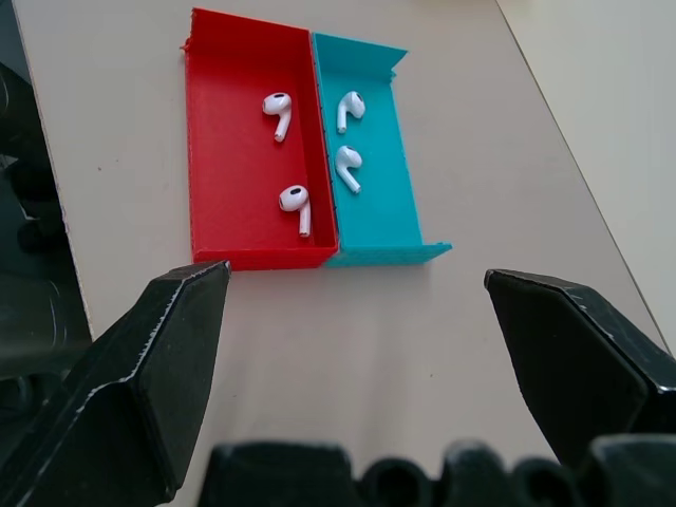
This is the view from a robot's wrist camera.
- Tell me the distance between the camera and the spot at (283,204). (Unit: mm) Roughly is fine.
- 242 mm
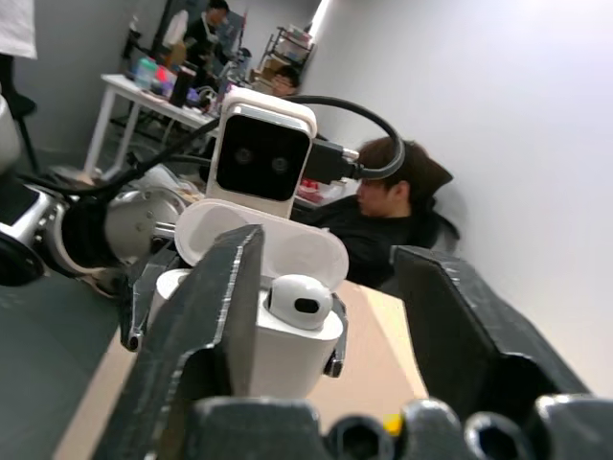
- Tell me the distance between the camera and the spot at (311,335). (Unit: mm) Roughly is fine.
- 112 mm
